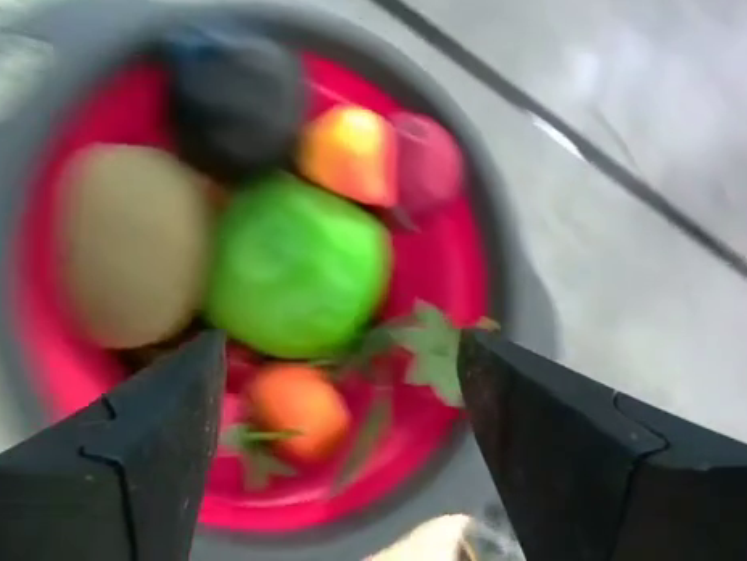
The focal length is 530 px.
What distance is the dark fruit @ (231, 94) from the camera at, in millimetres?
167 millimetres
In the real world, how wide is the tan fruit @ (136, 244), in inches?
2.0 inches
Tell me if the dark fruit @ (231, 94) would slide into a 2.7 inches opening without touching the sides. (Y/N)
Y
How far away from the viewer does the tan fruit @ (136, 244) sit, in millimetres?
168 millimetres
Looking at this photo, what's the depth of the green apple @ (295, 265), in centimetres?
18.7 centimetres
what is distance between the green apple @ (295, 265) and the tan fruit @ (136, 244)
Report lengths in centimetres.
5.5 centimetres
